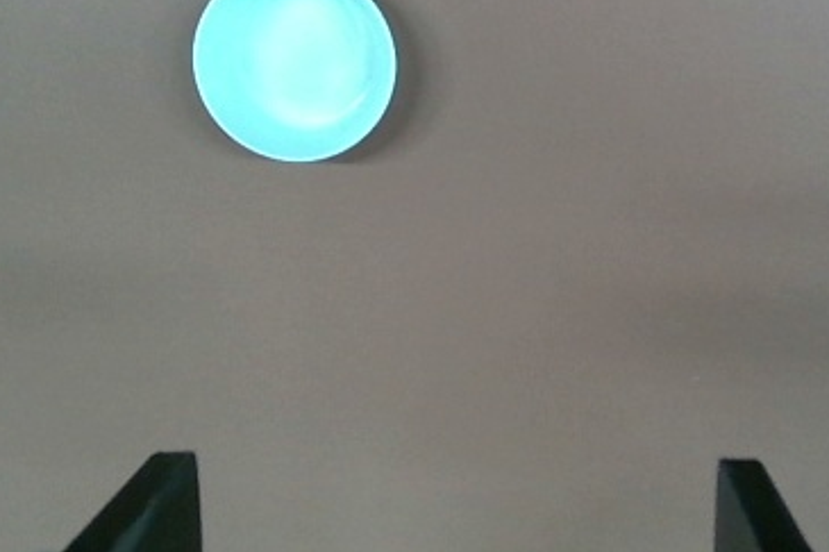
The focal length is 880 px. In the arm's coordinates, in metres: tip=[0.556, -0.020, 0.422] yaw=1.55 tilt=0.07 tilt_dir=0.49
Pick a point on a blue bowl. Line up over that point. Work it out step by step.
Blue bowl: at (298, 60)
Going straight down, the gripper lands at: (478, 135)
Error right in the picture ≈ -0.114 m
Error up in the picture ≈ 0.052 m
Picture right, in the arm's axes = (cos(yaw), sin(yaw)) = (cos(1.55), sin(1.55)) = (0.021, 1.000)
Picture up, in the arm's axes = (-sin(yaw), cos(yaw)) = (-1.000, 0.021)
Move = error right × picture right + error up × picture up = -0.114 × (0.021, 1.000) + 0.052 × (-1.000, 0.021) = (-0.054, -0.113) m
New position = tip + move = (0.556, -0.020) + (-0.054, -0.113) = (0.502, -0.133) m
Distance to move = √((-0.054)² + (-0.113)²) = 0.125 m
Already lined up (within 0.02 m)? 0.125 ≥ 0.02, so no
